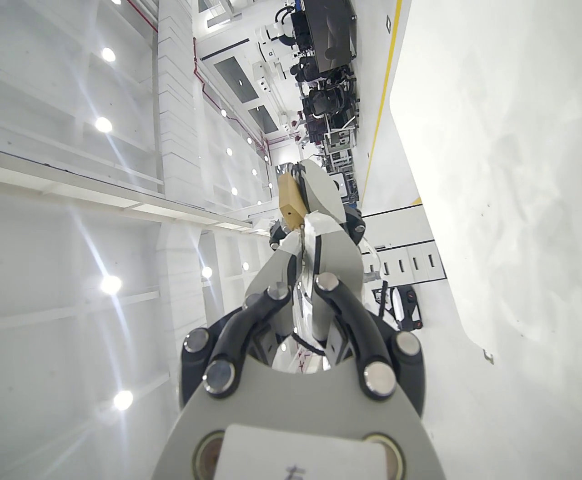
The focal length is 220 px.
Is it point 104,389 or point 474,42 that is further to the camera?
point 104,389

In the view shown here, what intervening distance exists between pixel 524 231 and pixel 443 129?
217mm

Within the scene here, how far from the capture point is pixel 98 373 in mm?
2542

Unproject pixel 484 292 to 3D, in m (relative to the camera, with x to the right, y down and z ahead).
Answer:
(0.330, 0.109, 0.361)

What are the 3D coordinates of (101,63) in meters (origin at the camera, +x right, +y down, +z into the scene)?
(-3.189, -2.754, 3.296)

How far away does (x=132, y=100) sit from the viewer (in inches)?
152.62

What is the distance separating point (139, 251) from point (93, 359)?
166.8cm

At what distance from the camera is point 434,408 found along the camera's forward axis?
2615mm

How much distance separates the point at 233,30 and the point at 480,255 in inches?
292.37

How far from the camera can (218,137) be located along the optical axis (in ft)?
20.04

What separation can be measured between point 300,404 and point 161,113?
529.8 cm

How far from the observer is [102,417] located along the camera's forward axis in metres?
2.40

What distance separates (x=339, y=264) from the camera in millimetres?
112

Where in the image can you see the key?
[301,260]

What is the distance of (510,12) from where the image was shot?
0.19 metres

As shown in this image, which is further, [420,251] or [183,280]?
[183,280]

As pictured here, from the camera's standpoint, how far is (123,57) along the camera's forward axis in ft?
12.43

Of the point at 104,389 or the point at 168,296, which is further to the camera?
the point at 168,296
